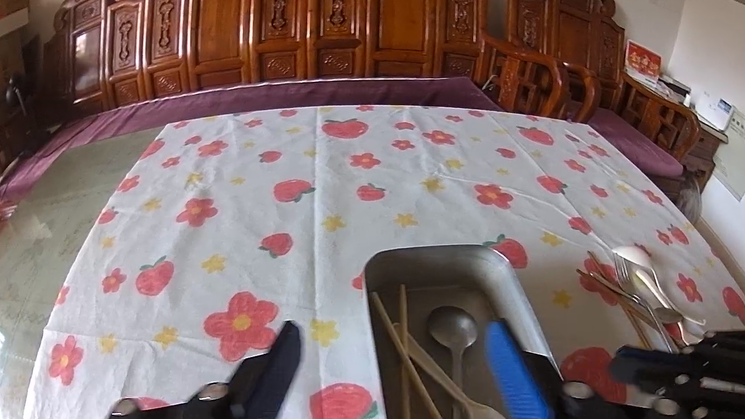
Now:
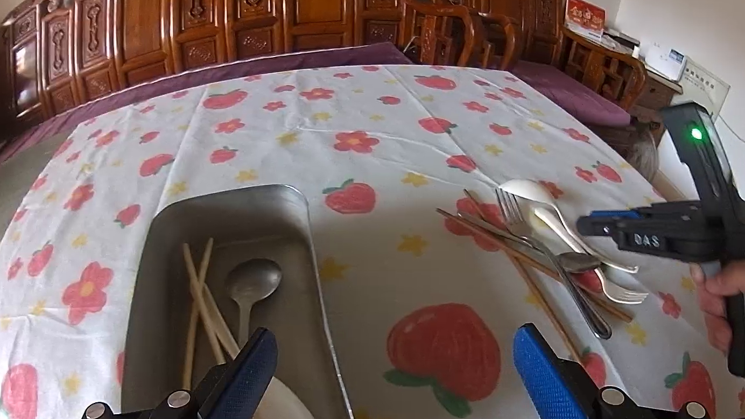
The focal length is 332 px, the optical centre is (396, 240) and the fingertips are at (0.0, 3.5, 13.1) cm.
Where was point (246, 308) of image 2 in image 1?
[458, 354]
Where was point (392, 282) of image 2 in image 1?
[554, 330]
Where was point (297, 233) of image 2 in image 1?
[480, 285]
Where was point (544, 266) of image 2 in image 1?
[646, 318]
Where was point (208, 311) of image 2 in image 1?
[417, 355]
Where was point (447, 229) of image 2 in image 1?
[582, 286]
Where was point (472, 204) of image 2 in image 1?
[595, 264]
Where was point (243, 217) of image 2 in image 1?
[437, 269]
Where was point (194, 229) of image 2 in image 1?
[390, 275]
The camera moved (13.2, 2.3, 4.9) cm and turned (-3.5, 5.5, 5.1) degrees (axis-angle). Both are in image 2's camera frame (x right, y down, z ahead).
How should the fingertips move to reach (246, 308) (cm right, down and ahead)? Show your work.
Same point in image 1: (458, 354)
Lens distortion: too large to triangulate
Depth ≈ 20.8 cm
Right of the camera ≈ -10.3 cm
Down from the camera ≈ 4.7 cm
Offset = (right, down, depth) - fingertips = (-10.3, 4.7, 20.8) - (0.0, 3.5, 13.1) = (-10.3, 1.2, 7.7) cm
If I closed now, would that point be between the fingertips? no
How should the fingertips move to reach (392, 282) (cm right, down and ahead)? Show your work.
Same point in image 1: (554, 330)
Lens distortion: too large to triangulate
Depth ≈ 25.2 cm
Right of the camera = (x - centre x) * depth / focal length = (392 - 396) * 25.2 / 332 = -0.3 cm
Down from the camera = (y - centre y) * depth / focal length = (282 - 240) * 25.2 / 332 = 3.2 cm
Offset = (right, down, depth) - fingertips = (-0.3, 3.2, 25.2) - (0.0, 3.5, 13.1) = (-0.3, -0.3, 12.1) cm
If I closed now, would that point be between the fingertips? no
